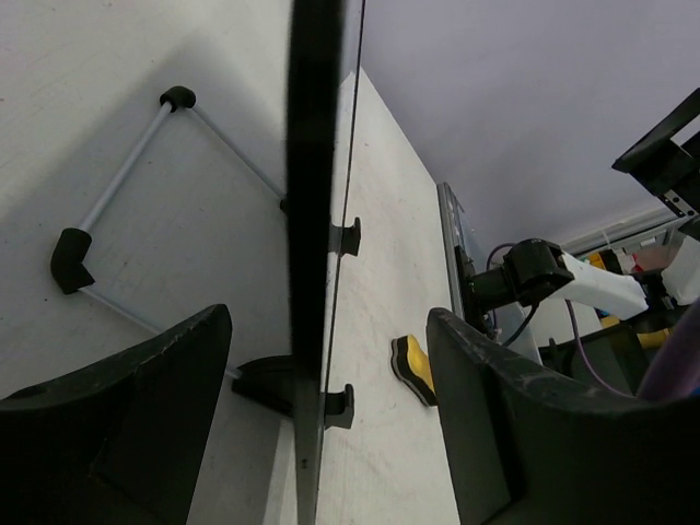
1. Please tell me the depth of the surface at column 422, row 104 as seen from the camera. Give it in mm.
782 mm or so.
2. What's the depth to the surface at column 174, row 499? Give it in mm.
It's 106 mm away.
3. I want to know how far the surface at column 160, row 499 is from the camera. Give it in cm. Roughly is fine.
Its depth is about 10 cm.
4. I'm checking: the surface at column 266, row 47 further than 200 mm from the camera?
Yes.
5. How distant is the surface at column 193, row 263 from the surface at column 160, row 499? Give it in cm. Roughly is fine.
About 14 cm.
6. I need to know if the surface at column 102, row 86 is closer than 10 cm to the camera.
No.
